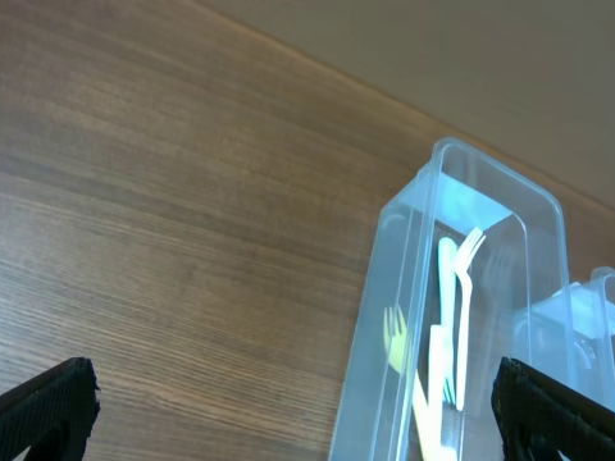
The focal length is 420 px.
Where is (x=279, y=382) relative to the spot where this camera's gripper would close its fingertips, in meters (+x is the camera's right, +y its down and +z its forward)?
(-0.017, 0.077, 0.207)

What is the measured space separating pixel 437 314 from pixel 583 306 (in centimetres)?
12.1

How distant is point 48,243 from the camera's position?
0.914 feet

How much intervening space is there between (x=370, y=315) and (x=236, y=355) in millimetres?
114

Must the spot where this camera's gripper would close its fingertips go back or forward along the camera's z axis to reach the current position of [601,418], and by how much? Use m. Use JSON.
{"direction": "back", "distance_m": 0.028}

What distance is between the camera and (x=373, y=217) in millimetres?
404

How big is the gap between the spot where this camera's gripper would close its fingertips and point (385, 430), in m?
0.16

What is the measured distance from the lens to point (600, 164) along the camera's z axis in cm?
52.8

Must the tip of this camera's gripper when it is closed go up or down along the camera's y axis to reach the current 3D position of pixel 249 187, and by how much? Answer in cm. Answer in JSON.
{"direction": "up", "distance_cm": 7.1}

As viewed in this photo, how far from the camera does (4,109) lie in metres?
0.31

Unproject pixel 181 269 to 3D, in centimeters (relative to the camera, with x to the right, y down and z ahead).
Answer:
(-9.4, 2.9, 30.8)

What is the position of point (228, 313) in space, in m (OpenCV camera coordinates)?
(-0.059, 0.062, 0.309)

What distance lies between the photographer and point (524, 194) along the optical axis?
35.9cm

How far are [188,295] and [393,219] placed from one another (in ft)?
0.62

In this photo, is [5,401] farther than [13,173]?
No

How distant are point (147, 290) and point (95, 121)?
0.488 feet

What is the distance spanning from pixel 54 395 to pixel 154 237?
0.24 metres

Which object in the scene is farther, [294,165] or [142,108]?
[294,165]

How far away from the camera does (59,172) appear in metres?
0.30

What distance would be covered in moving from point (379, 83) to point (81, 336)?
39.8 centimetres

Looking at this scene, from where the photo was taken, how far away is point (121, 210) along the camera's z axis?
30.9 cm

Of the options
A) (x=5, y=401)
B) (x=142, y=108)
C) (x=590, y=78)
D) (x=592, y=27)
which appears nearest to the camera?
(x=5, y=401)

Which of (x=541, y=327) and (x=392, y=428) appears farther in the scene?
(x=541, y=327)

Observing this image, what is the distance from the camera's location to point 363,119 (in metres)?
0.46

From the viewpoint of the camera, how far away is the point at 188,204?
0.33 m

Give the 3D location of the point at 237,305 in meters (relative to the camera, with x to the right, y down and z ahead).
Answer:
(-0.053, 0.057, 0.314)

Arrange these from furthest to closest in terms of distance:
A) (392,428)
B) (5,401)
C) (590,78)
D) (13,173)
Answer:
(590,78), (13,173), (392,428), (5,401)
